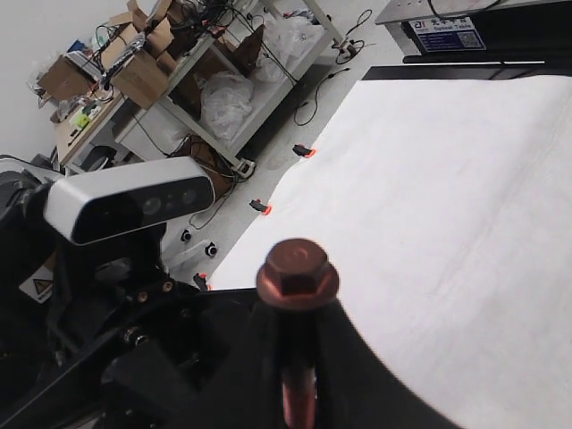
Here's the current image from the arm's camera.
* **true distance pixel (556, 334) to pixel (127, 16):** 2.763m
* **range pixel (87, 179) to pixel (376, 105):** 0.603m
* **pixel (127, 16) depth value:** 2.573m
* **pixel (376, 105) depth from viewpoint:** 0.705m
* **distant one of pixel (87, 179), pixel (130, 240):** pixel (130, 240)
